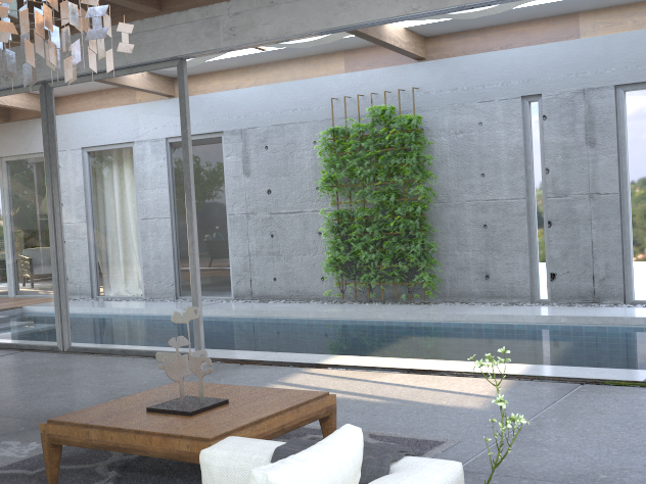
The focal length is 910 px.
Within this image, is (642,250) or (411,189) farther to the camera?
(411,189)

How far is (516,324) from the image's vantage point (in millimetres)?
9763

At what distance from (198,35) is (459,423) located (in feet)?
13.9

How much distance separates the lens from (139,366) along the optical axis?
8.11 metres

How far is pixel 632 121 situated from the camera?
10166 millimetres

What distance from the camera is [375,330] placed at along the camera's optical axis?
9.92 metres

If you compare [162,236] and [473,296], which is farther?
[473,296]

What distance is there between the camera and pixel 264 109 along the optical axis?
1278cm

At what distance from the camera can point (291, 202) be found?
498 inches

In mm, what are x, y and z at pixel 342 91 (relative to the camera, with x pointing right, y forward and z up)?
(266, 12073, 2008)

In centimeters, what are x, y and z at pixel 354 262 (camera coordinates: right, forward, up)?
(41, 1193, -28)

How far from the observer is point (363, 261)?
11813 millimetres

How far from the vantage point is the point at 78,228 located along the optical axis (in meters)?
9.03

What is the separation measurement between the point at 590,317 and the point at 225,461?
7.07 meters

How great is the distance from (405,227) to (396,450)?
339 inches

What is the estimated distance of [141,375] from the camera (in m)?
7.65

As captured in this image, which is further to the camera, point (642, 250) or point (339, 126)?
point (339, 126)

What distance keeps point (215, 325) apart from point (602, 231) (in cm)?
474

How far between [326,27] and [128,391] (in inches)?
128

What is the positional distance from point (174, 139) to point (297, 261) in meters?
4.64

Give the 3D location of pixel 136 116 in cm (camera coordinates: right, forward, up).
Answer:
(-175, 852, 118)

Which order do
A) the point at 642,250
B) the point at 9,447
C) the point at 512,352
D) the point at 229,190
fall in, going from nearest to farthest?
the point at 9,447 → the point at 512,352 → the point at 642,250 → the point at 229,190

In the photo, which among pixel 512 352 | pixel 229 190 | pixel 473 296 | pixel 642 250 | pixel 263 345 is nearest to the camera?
pixel 512 352
